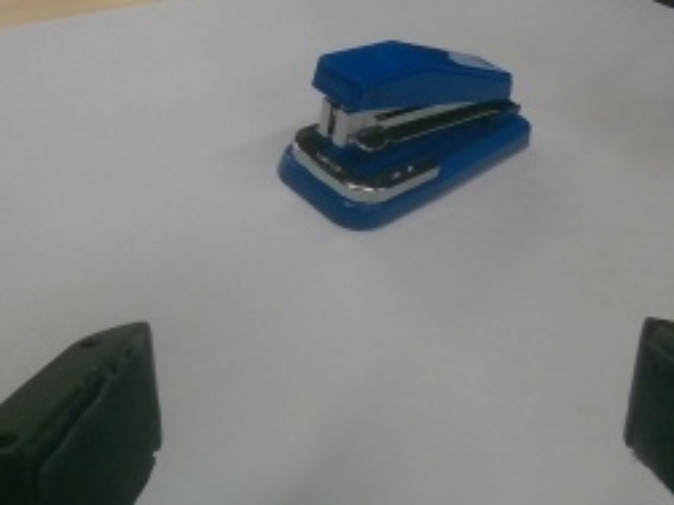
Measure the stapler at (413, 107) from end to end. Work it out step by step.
Actual size: about 11.0 cm
Edges: (282, 179), (492, 65)
Size in pixels = sqrt((492 - 282)^2 + (179 - 65)^2) = 239 px
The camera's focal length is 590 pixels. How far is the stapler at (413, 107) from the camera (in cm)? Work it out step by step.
Distance = focal length * actual size / size in pixels = 590 * 11.0 / 239 = 27.2 cm
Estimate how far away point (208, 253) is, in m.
0.22
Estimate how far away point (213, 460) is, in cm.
16.2
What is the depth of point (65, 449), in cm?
6.8
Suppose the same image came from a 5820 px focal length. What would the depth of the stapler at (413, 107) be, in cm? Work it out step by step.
Distance = focal length * actual size / size in pixels = 5820 * 11.0 / 239 = 267.9 cm
